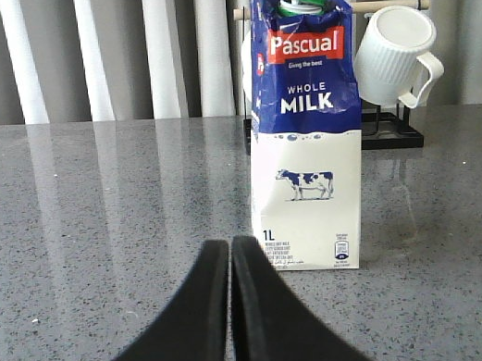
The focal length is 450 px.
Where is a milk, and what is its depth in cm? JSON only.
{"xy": [305, 129], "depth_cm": 28.9}
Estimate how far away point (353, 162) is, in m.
0.301
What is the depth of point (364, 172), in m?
0.509
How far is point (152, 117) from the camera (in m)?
0.822
